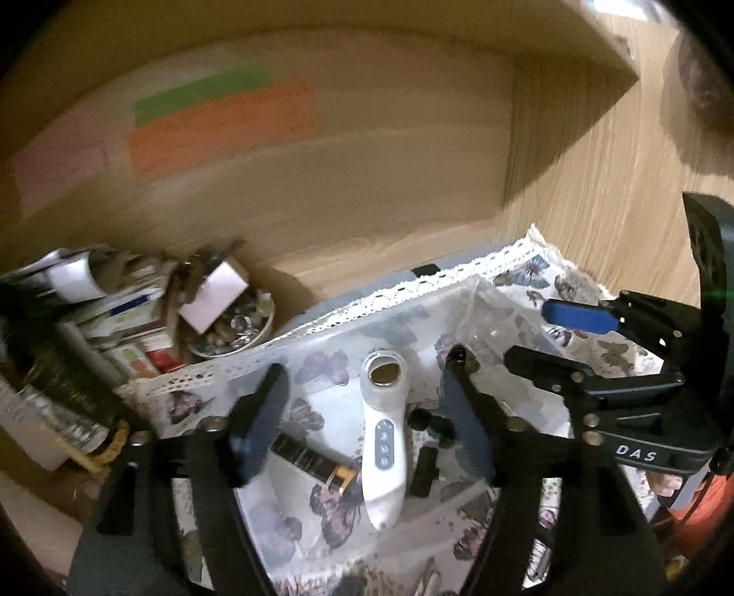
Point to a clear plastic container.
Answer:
(321, 335)

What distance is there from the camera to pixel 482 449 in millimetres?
73

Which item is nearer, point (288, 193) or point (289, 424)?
point (289, 424)

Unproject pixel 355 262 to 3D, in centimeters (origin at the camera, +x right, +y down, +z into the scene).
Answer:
(-1.5, -4.7, 38.5)

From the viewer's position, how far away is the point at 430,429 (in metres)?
0.212

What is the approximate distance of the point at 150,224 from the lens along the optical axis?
230 mm

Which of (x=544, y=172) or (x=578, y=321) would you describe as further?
(x=544, y=172)

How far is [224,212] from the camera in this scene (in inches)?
10.55

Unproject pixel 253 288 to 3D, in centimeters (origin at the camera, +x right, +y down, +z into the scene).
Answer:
(-12.6, -0.9, 29.8)

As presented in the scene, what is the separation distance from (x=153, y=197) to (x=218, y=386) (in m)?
0.207

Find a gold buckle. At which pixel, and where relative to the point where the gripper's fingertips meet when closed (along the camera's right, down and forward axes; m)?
(317, 461), offset (-0.039, 0.094, 0.060)

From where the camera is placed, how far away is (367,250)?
0.383m

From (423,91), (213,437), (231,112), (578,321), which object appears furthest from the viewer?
(423,91)

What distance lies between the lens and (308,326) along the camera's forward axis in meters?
0.303

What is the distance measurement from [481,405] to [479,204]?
412 mm

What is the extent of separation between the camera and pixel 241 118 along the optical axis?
21.9 cm

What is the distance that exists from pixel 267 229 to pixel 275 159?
0.081 meters

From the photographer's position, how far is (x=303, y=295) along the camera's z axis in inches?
14.79

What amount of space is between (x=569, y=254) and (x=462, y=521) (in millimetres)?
383
